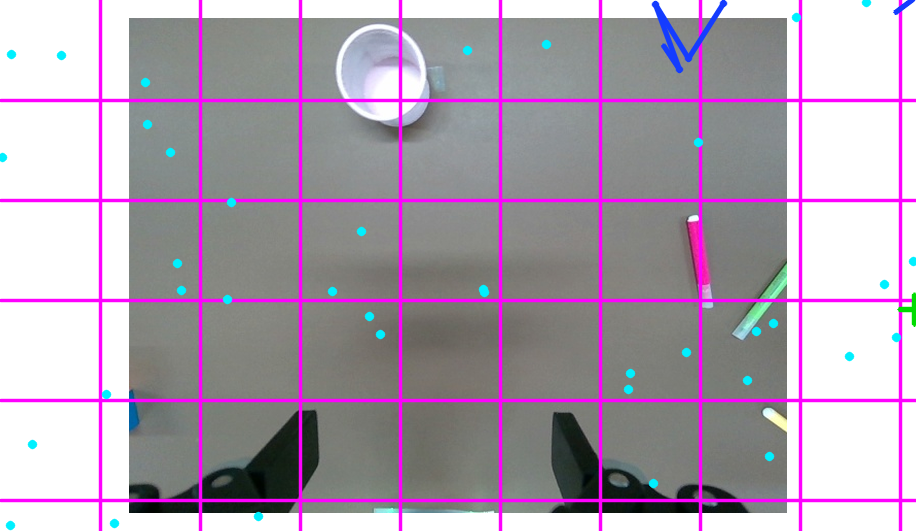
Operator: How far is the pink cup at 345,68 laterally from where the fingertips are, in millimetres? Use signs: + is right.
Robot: -113
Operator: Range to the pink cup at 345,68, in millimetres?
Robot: 419
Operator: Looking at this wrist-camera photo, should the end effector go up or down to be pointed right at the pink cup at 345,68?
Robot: up
